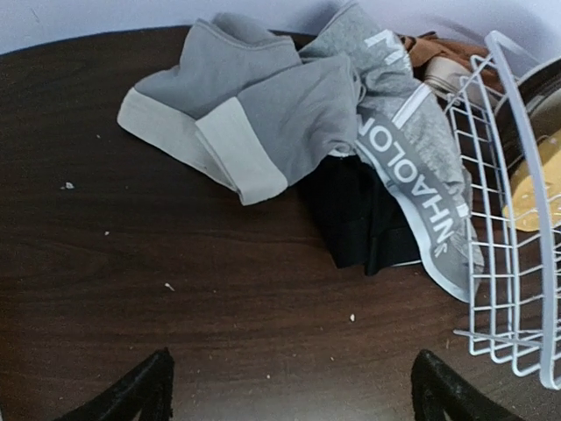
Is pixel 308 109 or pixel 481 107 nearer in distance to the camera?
pixel 308 109

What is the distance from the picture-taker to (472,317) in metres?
0.221

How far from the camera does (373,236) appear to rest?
8.33 inches

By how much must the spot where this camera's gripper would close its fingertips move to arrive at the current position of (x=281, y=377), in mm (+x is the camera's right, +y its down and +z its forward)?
(-6, 66, 106)

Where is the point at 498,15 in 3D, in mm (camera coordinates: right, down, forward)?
(248, -240, 229)

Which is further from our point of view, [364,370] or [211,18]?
[211,18]

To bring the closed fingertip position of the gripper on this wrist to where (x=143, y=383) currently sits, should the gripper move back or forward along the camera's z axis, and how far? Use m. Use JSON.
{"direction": "back", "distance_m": 0.023}

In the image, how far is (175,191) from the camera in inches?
8.39

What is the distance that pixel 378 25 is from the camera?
218mm

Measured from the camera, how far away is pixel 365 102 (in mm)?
215

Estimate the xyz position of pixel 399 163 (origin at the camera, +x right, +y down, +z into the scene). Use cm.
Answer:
(8.9, -4.4, 22.3)

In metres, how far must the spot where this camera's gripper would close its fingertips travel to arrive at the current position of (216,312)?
0.120

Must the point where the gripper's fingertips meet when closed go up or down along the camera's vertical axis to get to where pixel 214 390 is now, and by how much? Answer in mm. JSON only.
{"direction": "down", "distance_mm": 73}

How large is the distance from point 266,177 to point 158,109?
103 millimetres

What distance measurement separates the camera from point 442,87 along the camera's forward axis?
0.277 m

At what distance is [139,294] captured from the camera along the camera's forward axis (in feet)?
0.624

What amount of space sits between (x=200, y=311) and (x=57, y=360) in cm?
12.8

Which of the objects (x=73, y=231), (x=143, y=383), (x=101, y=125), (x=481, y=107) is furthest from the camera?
(x=481, y=107)

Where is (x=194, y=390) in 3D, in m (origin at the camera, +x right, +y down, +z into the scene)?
(-0.069, 0.125, 0.183)

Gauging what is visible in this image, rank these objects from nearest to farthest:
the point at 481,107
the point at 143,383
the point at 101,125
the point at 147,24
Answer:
the point at 143,383, the point at 101,125, the point at 147,24, the point at 481,107

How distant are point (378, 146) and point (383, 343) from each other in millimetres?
159

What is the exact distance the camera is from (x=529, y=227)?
0.909 ft

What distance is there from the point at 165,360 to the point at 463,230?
0.263 meters

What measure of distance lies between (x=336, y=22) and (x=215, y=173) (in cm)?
16.8

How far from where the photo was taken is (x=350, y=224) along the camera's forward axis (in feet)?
0.657

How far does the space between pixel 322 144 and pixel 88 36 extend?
28.3 centimetres

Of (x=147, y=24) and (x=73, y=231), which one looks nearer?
(x=73, y=231)
